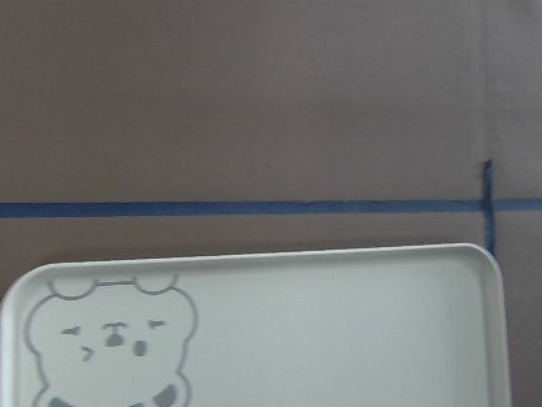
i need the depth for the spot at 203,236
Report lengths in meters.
0.433m
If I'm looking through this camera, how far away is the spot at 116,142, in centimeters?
41.8cm
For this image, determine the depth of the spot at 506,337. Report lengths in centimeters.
51.8cm
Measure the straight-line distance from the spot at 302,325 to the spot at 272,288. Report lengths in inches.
1.4in
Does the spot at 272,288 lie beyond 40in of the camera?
nope
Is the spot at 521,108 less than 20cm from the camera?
nope
